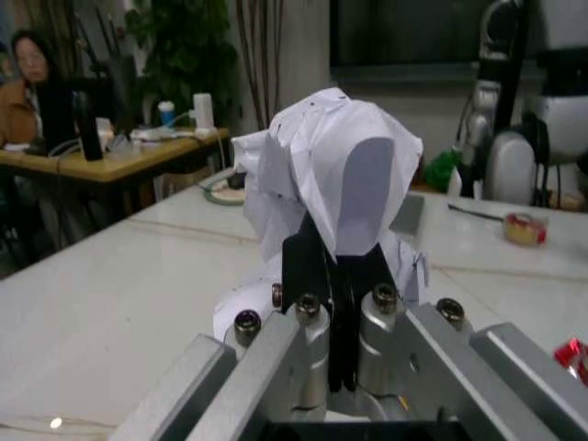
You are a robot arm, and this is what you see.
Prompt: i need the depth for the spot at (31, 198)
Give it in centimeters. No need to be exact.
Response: Approx. 170 centimeters.

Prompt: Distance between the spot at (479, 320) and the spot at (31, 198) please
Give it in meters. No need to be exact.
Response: Approx. 2.18 meters.

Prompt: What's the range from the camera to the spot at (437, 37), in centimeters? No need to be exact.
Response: Approx. 182 centimeters.

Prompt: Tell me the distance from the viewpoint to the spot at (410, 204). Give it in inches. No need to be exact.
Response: Approx. 25 inches.

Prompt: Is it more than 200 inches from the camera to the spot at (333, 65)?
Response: No.

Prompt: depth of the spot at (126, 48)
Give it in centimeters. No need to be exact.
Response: Approx. 305 centimeters.

